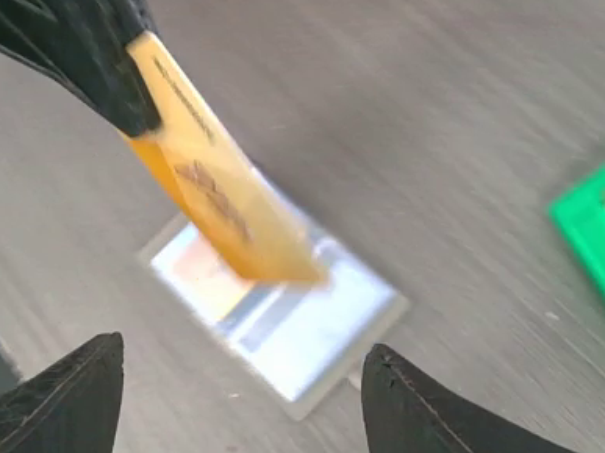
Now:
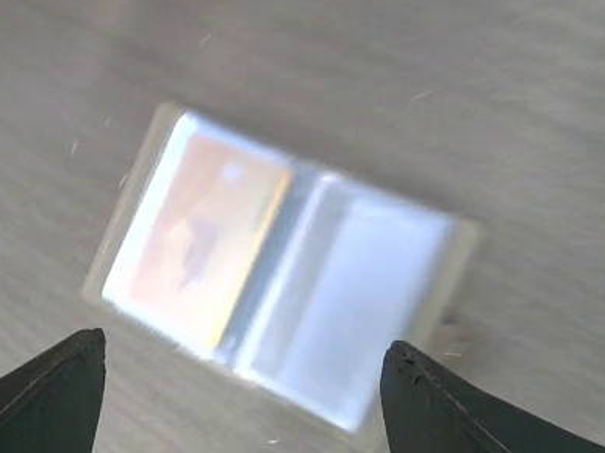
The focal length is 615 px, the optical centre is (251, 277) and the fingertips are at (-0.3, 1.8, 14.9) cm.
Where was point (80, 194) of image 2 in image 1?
[158, 193]
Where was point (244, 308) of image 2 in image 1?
[247, 302]
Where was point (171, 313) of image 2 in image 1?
[196, 289]
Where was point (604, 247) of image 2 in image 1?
[475, 339]
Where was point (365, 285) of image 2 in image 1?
[329, 313]
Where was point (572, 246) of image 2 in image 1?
[458, 332]
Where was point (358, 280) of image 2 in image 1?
[326, 309]
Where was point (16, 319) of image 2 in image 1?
[77, 256]
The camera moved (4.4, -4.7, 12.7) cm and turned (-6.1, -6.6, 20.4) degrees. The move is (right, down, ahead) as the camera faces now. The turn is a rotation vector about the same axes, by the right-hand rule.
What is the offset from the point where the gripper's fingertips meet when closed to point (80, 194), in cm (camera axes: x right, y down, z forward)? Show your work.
Match in image 1: (158, 193)
Lens distortion: small
Corrected for the turn = (158, 193) rotated by (6.1, 6.6, -20.4) degrees = (192, 154)
Shift in x = 192 - 80 = 112 px
Pixels from centre = 192 - 251 = -59 px
Depth = (focal length * move right - pixels from centre * move ahead) / shift = (615 * 4.4 - (-59) * 12.7) / 112 = (2706 - (-749.3)) / 112 = 3455.3 / 112 = 30.9 cm
Right of the camera = (x - centre x) * depth / focal length = (80 - 251) * 30.9 / 615 = -8.6 cm
Down from the camera = (y - centre y) * depth / focal length = (194 - 277) * 30.9 / 615 = -4.2 cm
From the fingertips = (right, down, depth) - fingertips = (-8.6, -4.2, 30.9) - (-0.3, 1.8, 14.9) = (-8.3, -6.0, 16.0) cm
Would closing now pinch that exact spot? no
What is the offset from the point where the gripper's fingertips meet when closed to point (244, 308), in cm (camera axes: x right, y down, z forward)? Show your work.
Match in image 1: (247, 302)
Lens distortion: small
Corrected for the turn = (247, 302) rotated by (6.1, 6.6, -20.4) degrees = (314, 225)
Shift in y = 225 - 308 = -83 px
Pixels from centre = 225 - 277 = -52 px
Depth = (focal length * move down - pixels from centre * move ahead) / shift = (615 * (-4.7) - (-52) * 12.7) / (-83) = (-2890.5 - (-660.4)) / (-83) = -2230.1 / (-83) = 26.9 cm
Right of the camera = (x - centre x) * depth / focal length = (244 - 251) * 26.9 / 615 = -0.3 cm
Down from the camera = (y - centre y) * depth / focal length = (308 - 277) * 26.9 / 615 = 1.4 cm
From the fingertips = (right, down, depth) - fingertips = (-0.3, 1.4, 26.9) - (-0.3, 1.8, 14.9) = (0.0, -0.4, 12.0) cm
Would closing now pinch that exact spot? no
